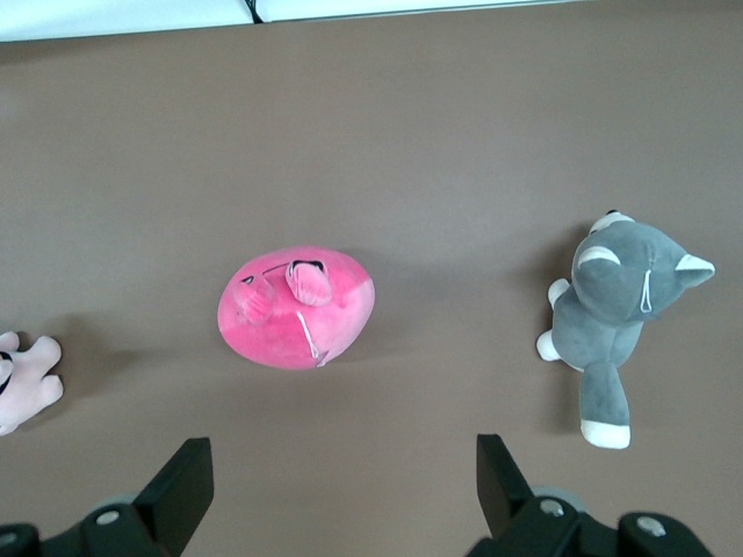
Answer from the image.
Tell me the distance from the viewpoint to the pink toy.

46.8 cm

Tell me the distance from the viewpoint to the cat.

49.0 cm

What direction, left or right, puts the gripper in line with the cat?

Right

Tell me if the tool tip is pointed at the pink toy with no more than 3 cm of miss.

Nope

